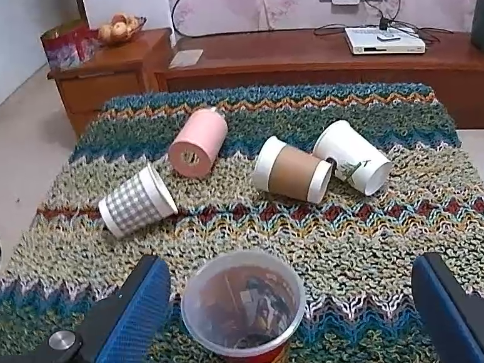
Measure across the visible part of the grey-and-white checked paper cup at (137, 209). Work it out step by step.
True span ~ 5.8 cm
Opposite edges: (122, 183), (147, 225)
Span in pixels = sqrt((147 - 122)**2 + (225 - 183)**2) = 49 px
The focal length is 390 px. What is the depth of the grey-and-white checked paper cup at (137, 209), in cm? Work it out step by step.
Distance = focal length * true span / span in pixels = 390 * 5.8 / 49 = 46.2 cm
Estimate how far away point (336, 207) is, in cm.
47.6
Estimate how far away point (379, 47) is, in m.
1.52
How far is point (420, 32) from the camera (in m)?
1.73
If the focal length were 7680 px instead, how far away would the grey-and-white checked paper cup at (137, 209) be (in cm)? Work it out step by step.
Distance = focal length * true span / span in pixels = 7680 * 5.8 / 49 = 909.1 cm
